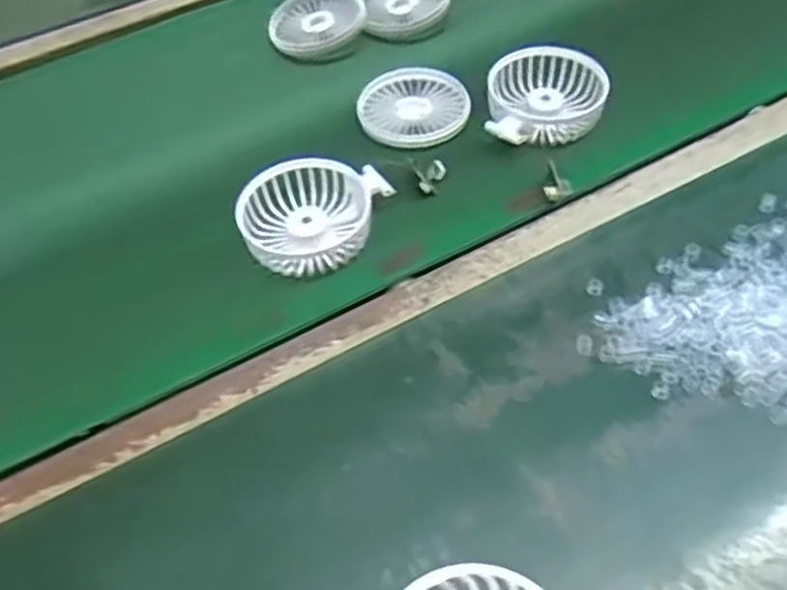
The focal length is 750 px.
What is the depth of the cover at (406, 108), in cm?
58.7
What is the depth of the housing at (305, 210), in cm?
51.4
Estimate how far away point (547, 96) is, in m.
0.566
